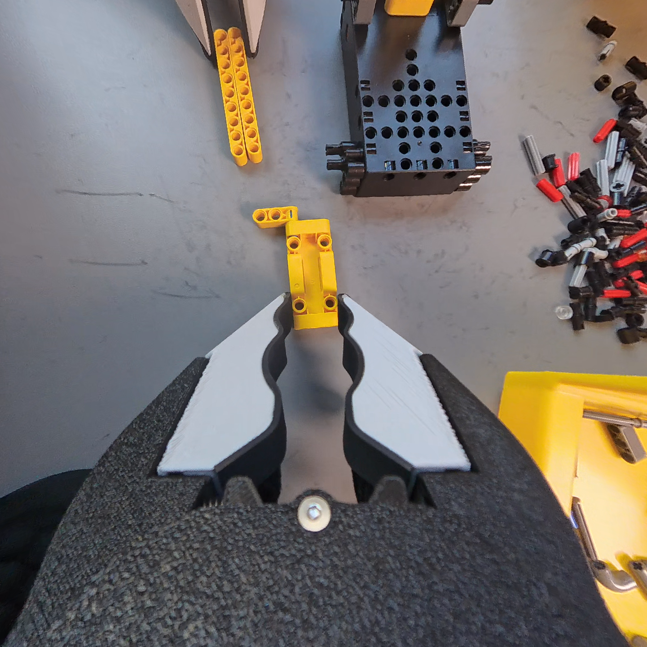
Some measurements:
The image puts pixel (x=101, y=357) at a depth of 5.7 inches.
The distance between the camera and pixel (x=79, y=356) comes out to 5.6 inches.
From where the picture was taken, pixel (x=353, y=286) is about 6.3 inches away.
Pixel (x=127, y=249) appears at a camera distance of 5.9 inches.
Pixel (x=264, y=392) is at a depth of 3.2 inches.
